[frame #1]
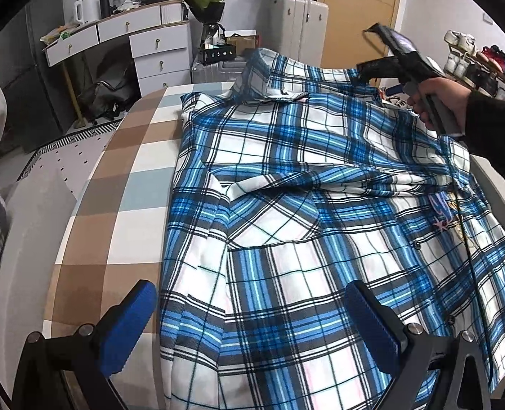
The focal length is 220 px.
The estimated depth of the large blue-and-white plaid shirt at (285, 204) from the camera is 23.9cm.
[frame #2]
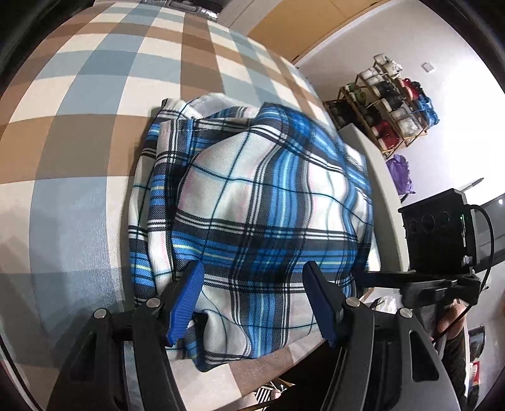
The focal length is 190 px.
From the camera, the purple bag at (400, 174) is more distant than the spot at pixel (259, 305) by 85.0cm.
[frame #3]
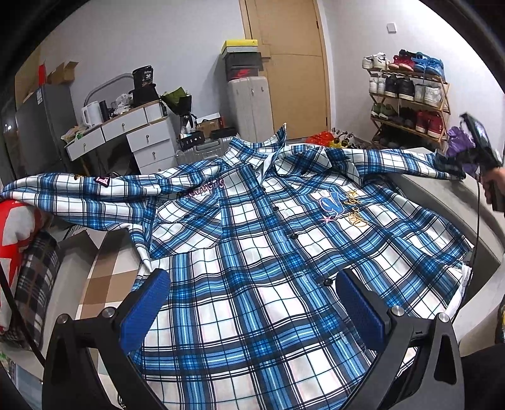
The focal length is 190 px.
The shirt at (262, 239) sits 29.4cm from the camera.
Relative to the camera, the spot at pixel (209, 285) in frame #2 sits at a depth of 10.9cm.
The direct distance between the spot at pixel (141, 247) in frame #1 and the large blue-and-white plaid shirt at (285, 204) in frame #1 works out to 15.6cm.
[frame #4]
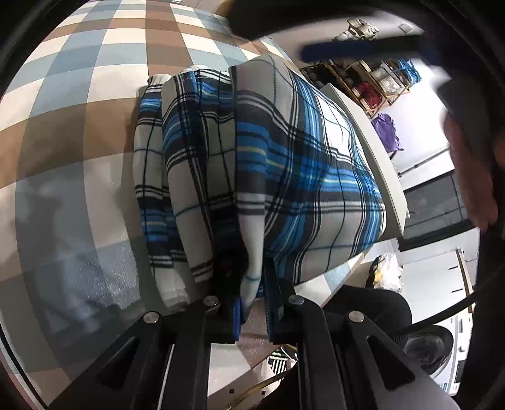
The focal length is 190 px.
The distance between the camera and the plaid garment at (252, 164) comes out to 8.5cm.
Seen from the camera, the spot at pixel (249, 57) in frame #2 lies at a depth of 30.0cm.
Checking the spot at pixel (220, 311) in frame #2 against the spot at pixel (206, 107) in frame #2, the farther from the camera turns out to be the spot at pixel (206, 107) in frame #2.
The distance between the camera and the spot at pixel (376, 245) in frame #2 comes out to 39.7cm.
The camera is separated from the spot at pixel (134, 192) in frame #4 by 10.8cm.
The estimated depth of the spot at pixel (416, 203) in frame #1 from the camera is 26.1cm.
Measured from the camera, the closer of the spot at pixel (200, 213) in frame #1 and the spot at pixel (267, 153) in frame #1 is the spot at pixel (200, 213) in frame #1.
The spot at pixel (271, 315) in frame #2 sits 11.4cm from the camera.
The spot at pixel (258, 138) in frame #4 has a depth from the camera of 8.4cm.
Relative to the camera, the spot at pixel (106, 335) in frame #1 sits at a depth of 5.6cm.
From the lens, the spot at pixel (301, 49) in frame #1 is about 110.2cm away.
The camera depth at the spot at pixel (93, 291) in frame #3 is 23.5cm.
